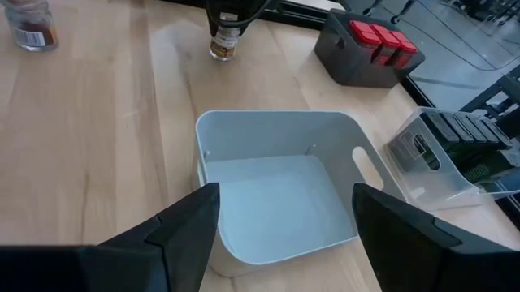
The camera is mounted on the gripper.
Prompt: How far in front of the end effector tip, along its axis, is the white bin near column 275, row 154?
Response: 21.6 centimetres

